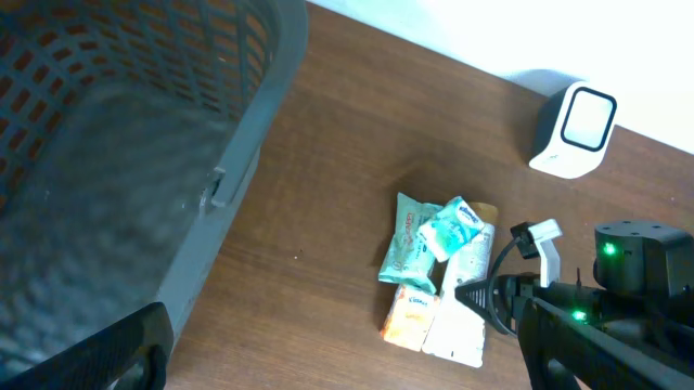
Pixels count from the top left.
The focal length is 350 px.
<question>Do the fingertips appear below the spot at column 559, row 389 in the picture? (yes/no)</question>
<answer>No.</answer>
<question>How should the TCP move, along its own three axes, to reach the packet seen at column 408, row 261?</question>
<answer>You'd move 8.1 cm to the right, 21.5 cm down and 31.6 cm forward.</answer>
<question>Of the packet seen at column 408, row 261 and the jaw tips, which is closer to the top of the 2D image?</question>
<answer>The packet seen at column 408, row 261 is closer to the top edge than the jaw tips.</answer>
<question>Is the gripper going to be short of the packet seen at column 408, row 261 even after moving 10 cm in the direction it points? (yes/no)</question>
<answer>yes</answer>
